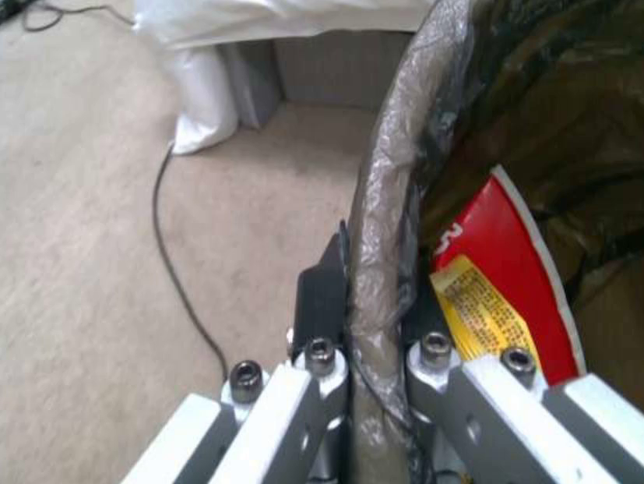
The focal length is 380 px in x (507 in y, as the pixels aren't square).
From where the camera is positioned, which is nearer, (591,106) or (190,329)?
(591,106)

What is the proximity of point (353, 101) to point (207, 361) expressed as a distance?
1.662ft

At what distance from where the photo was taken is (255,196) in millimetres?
754

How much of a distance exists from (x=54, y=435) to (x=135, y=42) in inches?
35.82

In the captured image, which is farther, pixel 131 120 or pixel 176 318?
pixel 131 120

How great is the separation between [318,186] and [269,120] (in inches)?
8.49

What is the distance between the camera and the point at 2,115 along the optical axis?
1.000 metres

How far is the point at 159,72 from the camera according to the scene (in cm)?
103.6

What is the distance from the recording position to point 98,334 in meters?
0.624

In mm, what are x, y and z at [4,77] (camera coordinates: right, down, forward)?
(-933, -362, 1105)

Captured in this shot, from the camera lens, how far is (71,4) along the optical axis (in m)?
1.335

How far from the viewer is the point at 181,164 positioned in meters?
0.826

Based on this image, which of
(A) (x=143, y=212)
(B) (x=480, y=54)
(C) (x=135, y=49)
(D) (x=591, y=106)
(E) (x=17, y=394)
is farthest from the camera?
(C) (x=135, y=49)

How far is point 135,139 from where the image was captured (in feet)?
2.917

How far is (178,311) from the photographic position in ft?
2.075

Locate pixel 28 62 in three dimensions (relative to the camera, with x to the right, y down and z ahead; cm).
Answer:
(-88.7, -40.6, 113.7)

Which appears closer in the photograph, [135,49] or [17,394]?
[17,394]

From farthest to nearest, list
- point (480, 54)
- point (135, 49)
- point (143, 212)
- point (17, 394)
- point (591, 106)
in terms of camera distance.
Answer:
point (135, 49), point (143, 212), point (17, 394), point (591, 106), point (480, 54)

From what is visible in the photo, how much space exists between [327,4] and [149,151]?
51.7 centimetres

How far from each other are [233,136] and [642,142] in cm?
77.4

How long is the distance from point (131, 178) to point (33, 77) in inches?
22.08

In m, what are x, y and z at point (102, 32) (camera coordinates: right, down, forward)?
(-0.697, -0.499, 1.197)

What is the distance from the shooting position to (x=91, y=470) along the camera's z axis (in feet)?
1.684
